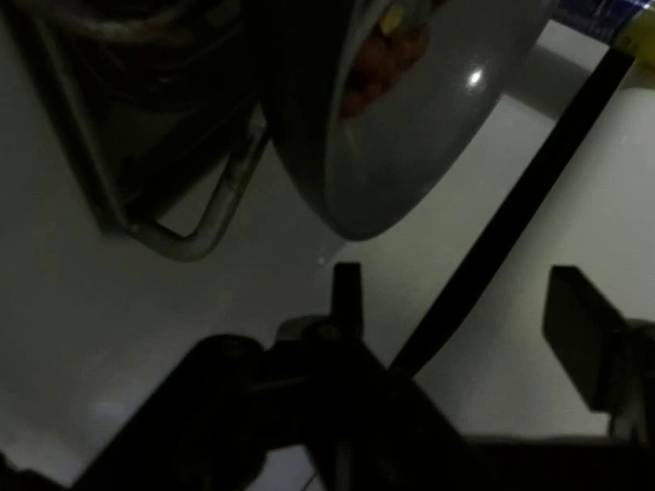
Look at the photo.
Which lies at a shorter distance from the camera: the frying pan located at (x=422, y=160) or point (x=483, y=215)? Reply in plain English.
the frying pan located at (x=422, y=160)
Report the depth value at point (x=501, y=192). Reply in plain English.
I'd estimate 35.3 centimetres.
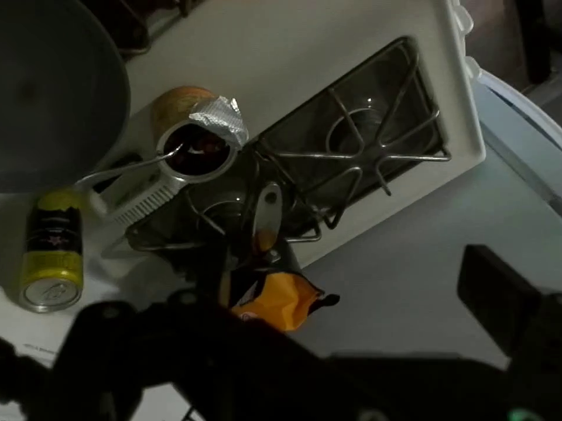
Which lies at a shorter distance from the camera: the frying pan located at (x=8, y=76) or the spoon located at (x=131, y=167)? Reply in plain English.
the frying pan
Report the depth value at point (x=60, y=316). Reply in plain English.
I'd estimate 44.5 centimetres.
